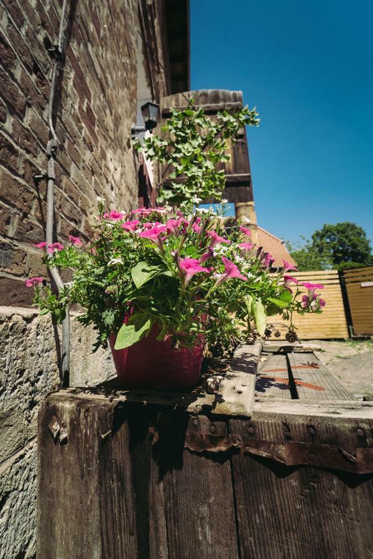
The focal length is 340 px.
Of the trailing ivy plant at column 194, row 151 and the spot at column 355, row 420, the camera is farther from the trailing ivy plant at column 194, row 151.
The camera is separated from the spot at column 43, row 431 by 62.0 cm.
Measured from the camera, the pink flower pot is 64.7 cm away.
